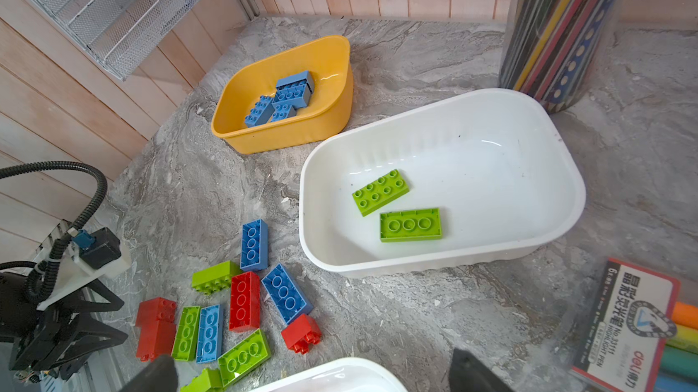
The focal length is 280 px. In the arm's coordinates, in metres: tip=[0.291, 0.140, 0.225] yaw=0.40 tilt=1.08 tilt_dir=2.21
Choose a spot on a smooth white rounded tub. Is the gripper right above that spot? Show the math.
Smooth white rounded tub: at (575, 207)
Spot straight below the gripper: (384, 382)
Gap right in the picture ≈ 0.159 m
Gap up in the picture ≈ 0.104 m
Picture right, in the arm's axes = (cos(yaw), sin(yaw)) = (cos(0.40), sin(0.40)) = (0.921, 0.389)
Picture up, in the arm's axes = (-sin(yaw), cos(yaw)) = (-0.389, 0.921)
Move = gap right × picture right + gap up × picture up = 0.159 × (0.921, 0.389) + 0.104 × (-0.389, 0.921) = (0.106, 0.158) m
New position = tip + move = (0.291, 0.140) + (0.106, 0.158) = (0.397, 0.298) m
Length of the move = √(0.106² + 0.158²) = 0.190 m
Lined up (within 0.02 m)? 0.190 ≥ 0.02, so no
